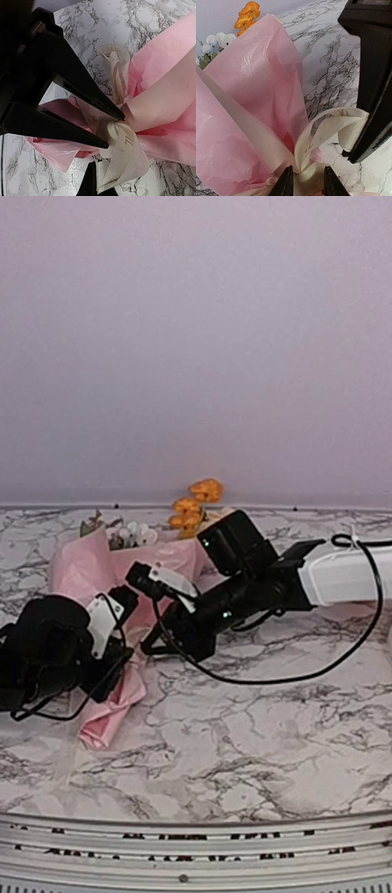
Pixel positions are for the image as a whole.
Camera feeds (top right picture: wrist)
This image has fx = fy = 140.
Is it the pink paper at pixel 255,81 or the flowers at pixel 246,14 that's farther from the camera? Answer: The flowers is further away.
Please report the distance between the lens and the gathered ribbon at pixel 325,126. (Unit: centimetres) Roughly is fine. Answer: Around 8 cm.
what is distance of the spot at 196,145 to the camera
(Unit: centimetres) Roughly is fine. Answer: Close to 14 cm.
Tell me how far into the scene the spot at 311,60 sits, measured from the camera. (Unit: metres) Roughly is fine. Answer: The spot at 311,60 sits about 0.28 m away.
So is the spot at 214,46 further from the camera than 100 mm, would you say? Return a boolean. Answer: true
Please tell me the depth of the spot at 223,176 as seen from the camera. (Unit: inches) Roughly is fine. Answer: Looks like 6 in.
